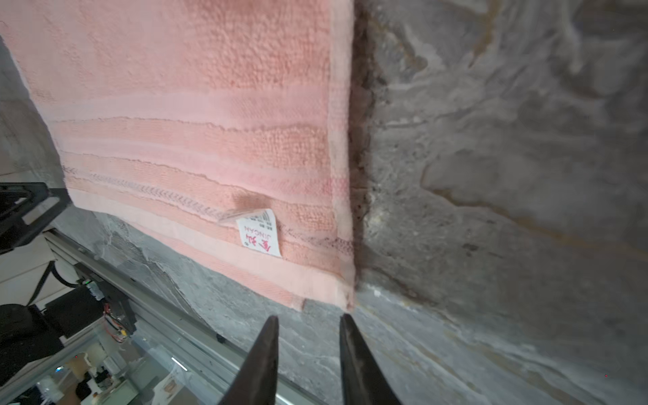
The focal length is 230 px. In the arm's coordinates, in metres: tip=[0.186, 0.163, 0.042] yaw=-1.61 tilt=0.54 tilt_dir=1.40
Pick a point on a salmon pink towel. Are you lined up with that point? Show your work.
Salmon pink towel: pixel (190, 99)
Going straight down, the gripper lands at: (333, 285)
Offset right in the image ≈ -0.065 m
Offset up in the image ≈ 0.083 m
Image right, in the arm's axes = (cos(yaw), sin(yaw)) = (cos(-1.61), sin(-1.61)) = (-0.039, -0.999)
Image up, in the arm's axes = (-sin(yaw), cos(yaw)) = (0.999, -0.039)
Move = offset right * image right + offset up * image up = -0.065 * (-0.039, -0.999) + 0.083 * (0.999, -0.039) = (0.085, 0.062) m
New position = tip + move = (0.186, 0.163) + (0.085, 0.062) = (0.271, 0.225) m
Length of the move = sqrt(0.085^2 + 0.062^2) = 0.105 m
Lined up (within 0.02 m)? 0.105 >= 0.02, so no
